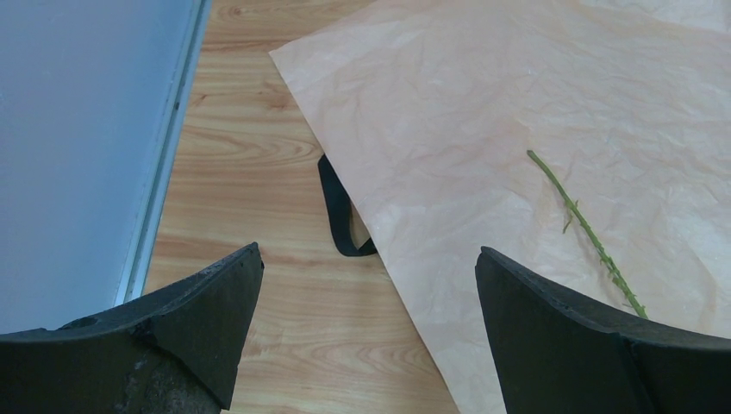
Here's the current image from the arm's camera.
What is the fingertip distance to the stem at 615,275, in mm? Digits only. 299
